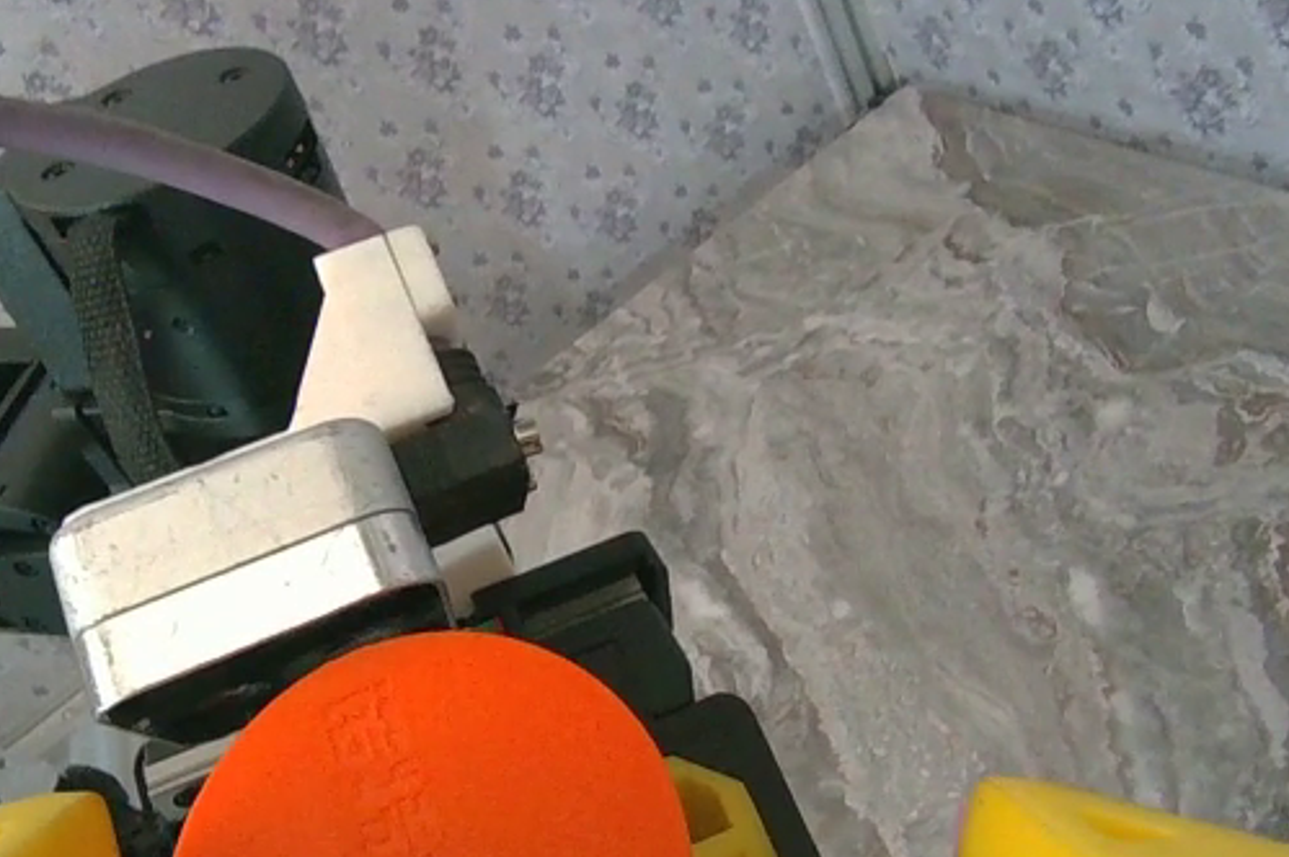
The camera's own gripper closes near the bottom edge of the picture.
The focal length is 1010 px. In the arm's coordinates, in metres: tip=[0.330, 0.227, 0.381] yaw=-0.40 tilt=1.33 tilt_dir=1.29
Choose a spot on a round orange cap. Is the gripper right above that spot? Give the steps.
Round orange cap: at (435, 853)
Going straight down, the gripper lands at: (539, 834)
Gap right in the image ≈ -0.008 m
Gap up in the image ≈ -0.002 m
Image right, in the arm's axes = (cos(yaw), sin(yaw)) = (cos(-0.40), sin(-0.40)) = (0.921, -0.389)
Image up, in the arm's axes = (-sin(yaw), cos(yaw)) = (0.389, 0.921)
Move = gap right × image right + gap up × image up = -0.008 × (0.921, -0.389) + (-0.002) × (0.389, 0.921) = (-0.008, 0.001) m
Target = tip + move = (0.330, 0.227) + (-0.008, 0.001) = (0.322, 0.228) m
Length of the move = √((-0.008)² + 0.001²) = 0.008 m
Lined up (within 0.02 m)? 0.008 < 0.02, so yes
